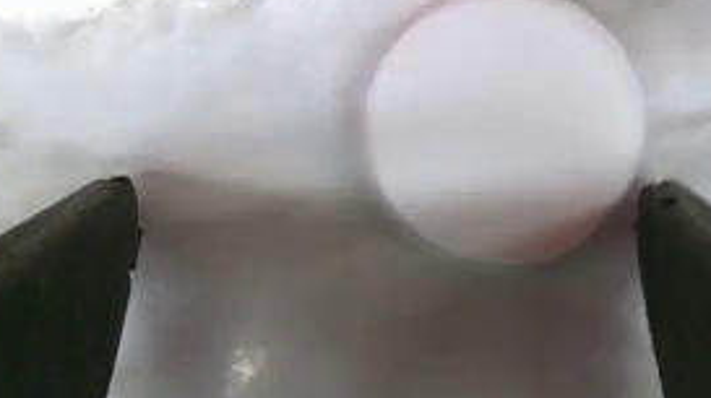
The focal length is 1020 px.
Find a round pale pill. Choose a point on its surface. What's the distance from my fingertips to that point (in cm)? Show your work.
Where the fingertips would meet: pixel (382, 211), depth ≈ 14.9 cm
Round pale pill: pixel (503, 120), depth ≈ 15.2 cm
Ahead = object depth − fingertip depth = 15.2 − 14.9 = 0.3 cm
Right of the fingertips ≈ 1.8 cm
Down from the fingertips ≈ -1.3 cm
Total distance = √(ahead² + right² + down²) = √(0.3² + 1.8² + (-1.3)²) = 2.2 cm
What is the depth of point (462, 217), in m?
0.153
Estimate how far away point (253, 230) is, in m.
0.154
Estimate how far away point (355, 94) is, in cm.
15.3
